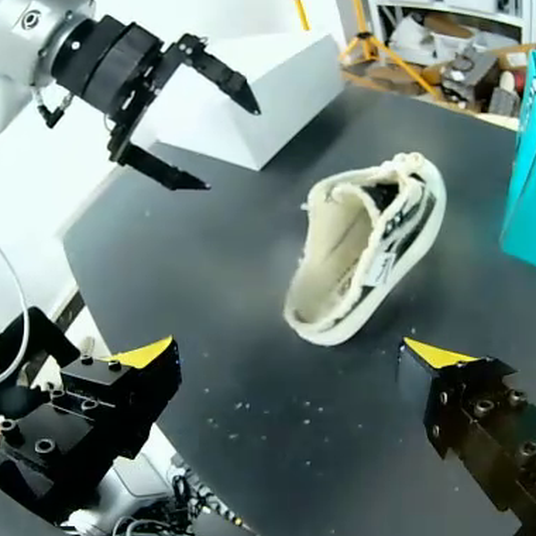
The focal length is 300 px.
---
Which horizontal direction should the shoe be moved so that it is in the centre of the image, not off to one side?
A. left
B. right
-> A
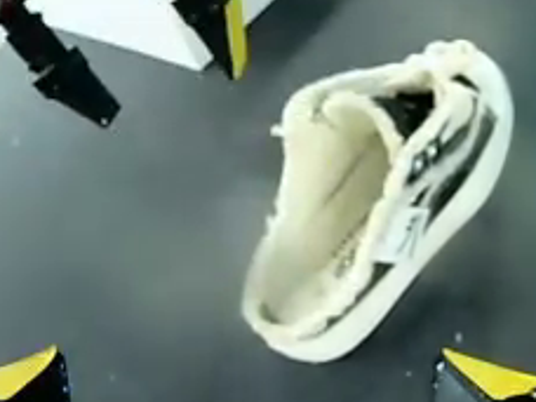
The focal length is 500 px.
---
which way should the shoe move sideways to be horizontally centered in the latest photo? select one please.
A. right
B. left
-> B
